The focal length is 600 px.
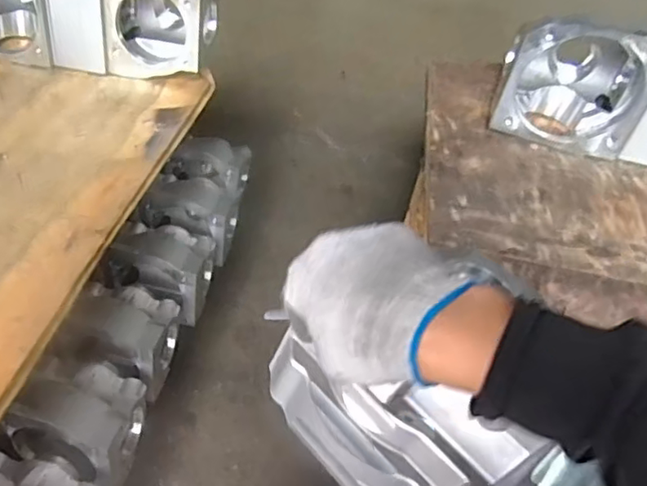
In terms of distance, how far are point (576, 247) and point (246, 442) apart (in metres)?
0.63

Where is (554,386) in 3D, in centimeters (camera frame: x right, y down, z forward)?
(10.3, 6.7, 30.1)

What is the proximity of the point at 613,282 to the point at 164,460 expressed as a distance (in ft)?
2.43

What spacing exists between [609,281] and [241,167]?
2.422 ft

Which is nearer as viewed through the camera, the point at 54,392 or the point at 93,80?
the point at 54,392

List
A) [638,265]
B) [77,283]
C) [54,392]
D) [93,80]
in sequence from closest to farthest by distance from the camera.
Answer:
[77,283] < [54,392] < [638,265] < [93,80]

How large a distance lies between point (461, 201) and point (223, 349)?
1.941 feet

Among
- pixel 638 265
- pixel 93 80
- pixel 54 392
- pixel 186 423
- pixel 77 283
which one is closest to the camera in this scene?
pixel 77 283

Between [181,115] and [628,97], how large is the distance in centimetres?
66.4

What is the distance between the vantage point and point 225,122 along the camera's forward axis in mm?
2050

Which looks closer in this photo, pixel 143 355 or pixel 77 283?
pixel 77 283

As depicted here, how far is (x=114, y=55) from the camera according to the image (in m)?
0.99

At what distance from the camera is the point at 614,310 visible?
0.74m

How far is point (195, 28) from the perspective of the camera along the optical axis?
94.1 centimetres

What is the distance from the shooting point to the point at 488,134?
1.03 metres

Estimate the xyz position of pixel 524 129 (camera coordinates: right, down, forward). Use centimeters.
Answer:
(29.8, -17.4, 100.9)

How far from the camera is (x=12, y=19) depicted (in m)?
1.02

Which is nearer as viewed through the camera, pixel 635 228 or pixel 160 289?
pixel 635 228

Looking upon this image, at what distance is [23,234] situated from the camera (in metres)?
0.67

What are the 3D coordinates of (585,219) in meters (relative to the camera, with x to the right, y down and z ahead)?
(0.338, -0.030, 0.883)

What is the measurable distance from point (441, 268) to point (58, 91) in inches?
32.59

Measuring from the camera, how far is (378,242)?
1.190 ft

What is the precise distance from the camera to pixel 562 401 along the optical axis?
299mm
